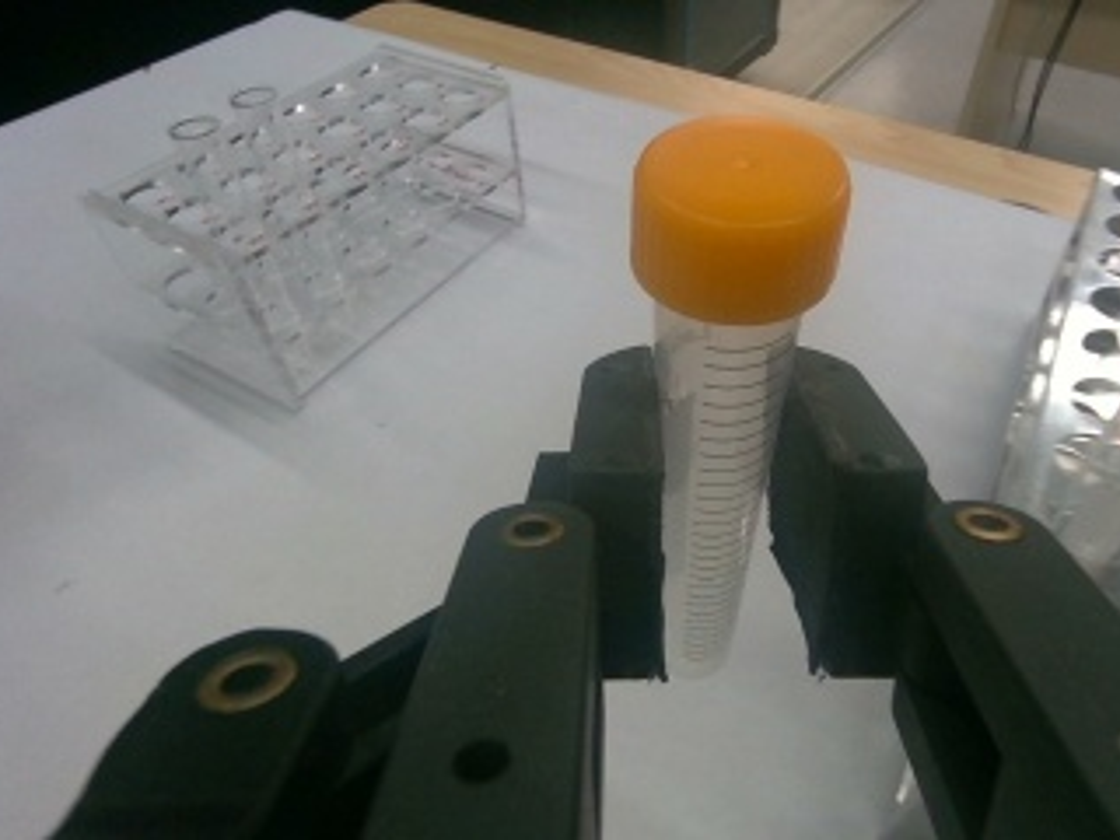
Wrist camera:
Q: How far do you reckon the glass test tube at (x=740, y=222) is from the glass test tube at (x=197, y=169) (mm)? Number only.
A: 303
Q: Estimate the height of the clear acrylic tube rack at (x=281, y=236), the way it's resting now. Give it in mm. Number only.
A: 71
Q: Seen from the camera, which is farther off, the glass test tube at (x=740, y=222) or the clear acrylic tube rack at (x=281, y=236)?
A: clear acrylic tube rack
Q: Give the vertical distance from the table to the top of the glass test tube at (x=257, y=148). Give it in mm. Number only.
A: 70
